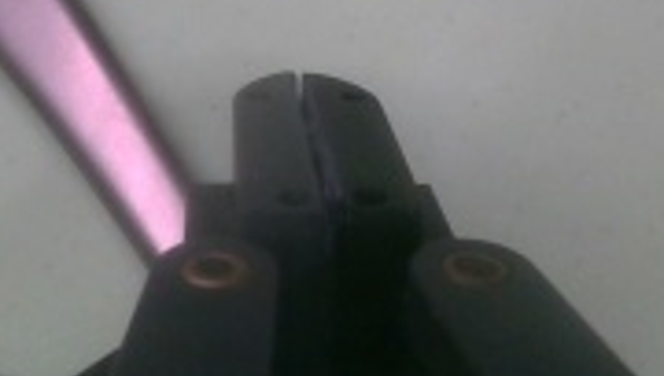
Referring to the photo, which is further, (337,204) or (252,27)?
(252,27)

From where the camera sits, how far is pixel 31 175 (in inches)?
4.40

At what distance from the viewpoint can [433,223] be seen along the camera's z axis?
0.08 m

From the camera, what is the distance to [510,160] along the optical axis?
12.2 cm

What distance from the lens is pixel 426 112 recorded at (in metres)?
0.12

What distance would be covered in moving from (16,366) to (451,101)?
0.07 metres

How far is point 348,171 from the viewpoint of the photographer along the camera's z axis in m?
0.08

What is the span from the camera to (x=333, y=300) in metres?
0.08

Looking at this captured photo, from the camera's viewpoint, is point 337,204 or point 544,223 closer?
point 337,204

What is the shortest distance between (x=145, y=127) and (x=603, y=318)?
70 mm

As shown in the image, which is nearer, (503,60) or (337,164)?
(337,164)

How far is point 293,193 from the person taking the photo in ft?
0.26

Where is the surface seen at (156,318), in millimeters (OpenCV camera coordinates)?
(-14, 11, 65)

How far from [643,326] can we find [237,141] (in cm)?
6.8

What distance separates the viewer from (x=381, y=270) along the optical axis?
0.08 m

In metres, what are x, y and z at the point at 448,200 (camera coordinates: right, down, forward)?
(0.016, 0.002, 0.120)

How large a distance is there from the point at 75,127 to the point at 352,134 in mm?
44

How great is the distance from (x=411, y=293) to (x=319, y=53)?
5.5 centimetres

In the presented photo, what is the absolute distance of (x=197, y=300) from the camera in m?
0.07

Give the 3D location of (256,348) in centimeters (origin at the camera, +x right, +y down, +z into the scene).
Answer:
(-0.6, 1.2, 6.3)

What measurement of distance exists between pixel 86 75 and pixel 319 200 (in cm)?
5.0
